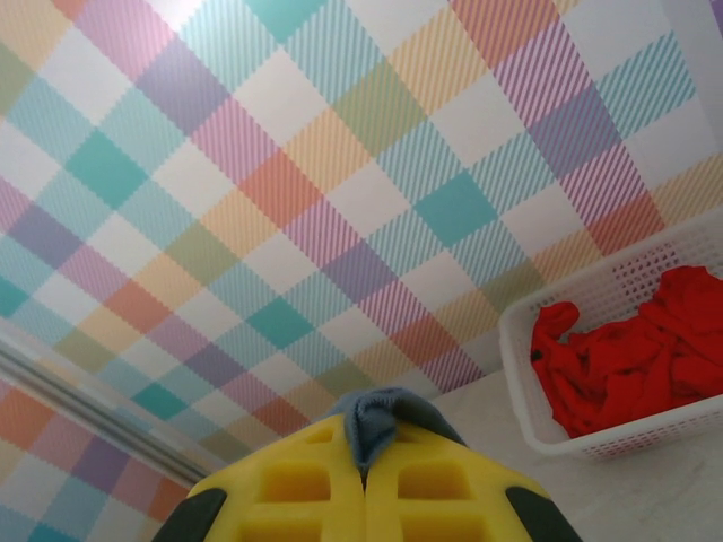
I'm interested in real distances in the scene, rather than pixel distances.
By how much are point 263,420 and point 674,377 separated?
2.332 ft

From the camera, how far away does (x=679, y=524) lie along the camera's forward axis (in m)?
0.466

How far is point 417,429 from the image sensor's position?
8.2cm

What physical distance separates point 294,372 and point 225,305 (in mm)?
185

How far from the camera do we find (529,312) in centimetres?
68.6

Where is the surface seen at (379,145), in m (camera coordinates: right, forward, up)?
(0.030, 0.576, 0.166)

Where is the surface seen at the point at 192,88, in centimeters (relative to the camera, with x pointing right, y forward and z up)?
(-20.3, 54.8, 22.9)

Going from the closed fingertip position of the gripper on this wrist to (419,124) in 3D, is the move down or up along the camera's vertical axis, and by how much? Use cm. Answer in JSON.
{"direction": "up", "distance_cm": 22.1}

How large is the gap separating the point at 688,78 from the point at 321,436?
0.636 metres

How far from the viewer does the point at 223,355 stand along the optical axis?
0.809 m

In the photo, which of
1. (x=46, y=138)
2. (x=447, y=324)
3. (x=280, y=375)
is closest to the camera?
(x=46, y=138)

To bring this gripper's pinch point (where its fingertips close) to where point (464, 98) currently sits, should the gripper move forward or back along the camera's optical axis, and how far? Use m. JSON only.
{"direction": "forward", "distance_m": 0.445}

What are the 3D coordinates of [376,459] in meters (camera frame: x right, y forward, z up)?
(0.003, 0.071, -0.030)

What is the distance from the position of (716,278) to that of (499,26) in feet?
1.439

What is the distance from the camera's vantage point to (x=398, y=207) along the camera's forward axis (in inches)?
24.56

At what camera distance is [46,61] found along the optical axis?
1.768 ft

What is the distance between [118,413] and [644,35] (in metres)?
1.082

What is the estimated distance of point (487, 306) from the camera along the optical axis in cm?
71.1

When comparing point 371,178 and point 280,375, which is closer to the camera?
point 371,178

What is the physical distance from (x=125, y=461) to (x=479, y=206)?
34.29 inches

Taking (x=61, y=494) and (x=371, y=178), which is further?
(x=61, y=494)

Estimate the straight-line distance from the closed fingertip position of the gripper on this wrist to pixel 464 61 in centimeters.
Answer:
52.3

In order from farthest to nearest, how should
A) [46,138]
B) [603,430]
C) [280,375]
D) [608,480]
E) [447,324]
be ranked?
[280,375]
[447,324]
[46,138]
[608,480]
[603,430]

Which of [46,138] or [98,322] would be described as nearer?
[46,138]

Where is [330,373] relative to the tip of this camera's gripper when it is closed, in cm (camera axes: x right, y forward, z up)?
(-4.9, 72.6, -15.1)

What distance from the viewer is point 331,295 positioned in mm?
718

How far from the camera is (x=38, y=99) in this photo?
56.6 cm
